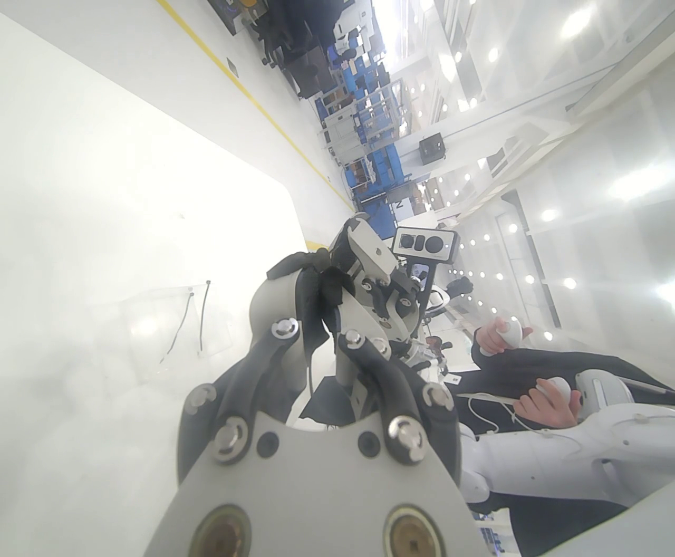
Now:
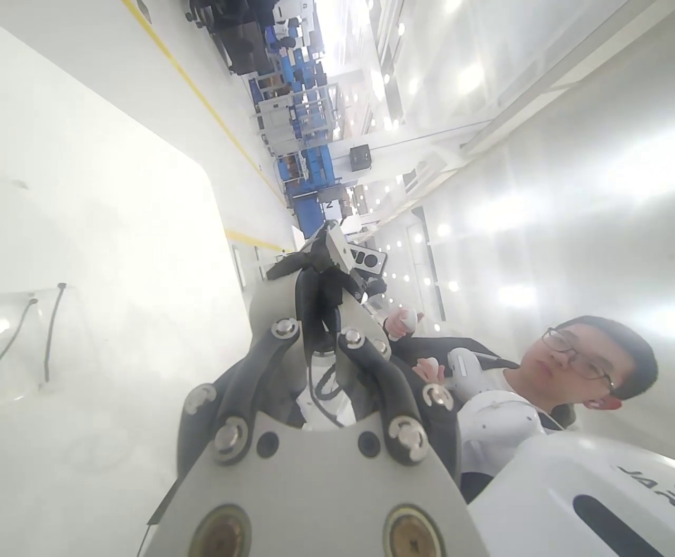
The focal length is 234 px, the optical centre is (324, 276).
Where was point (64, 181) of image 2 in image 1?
[201, 210]
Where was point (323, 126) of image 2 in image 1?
[388, 126]
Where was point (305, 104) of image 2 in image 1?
[368, 108]
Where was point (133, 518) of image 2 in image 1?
hidden
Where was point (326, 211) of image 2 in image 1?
[396, 211]
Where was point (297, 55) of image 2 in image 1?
[358, 63]
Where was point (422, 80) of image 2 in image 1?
[505, 44]
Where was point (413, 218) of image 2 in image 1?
[504, 205]
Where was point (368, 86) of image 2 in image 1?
[436, 71]
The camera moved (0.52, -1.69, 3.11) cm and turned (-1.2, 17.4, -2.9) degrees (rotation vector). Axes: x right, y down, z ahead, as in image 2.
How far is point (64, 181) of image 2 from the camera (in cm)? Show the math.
Same point in image 1: (201, 210)
Lens distortion: small
Corrected for the turn = (201, 210) rotated by (1.2, -17.4, 2.9) degrees = (93, 177)
Shift in x = 93 - 64 = 29 px
Pixels from centre = 93 - 324 = -231 px
Depth = (focal length × move right - pixels from centre × move ahead) / shift = (234 × 0.52 - (-231) × 3.11) / 29 = (121.68 - (-718.41)) / 29 = 840.09 / 29 = 29.0 cm
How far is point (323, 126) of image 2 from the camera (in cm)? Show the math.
Same point in image 1: (388, 126)
Lens distortion: small
Corrected for the turn = (388, 126) rotated by (1.2, -17.4, 2.9) degrees = (323, 127)
Shift in y = 127 - 126 = 1 px, too small to triangulate
Estimated depth ≈ 522.8 cm
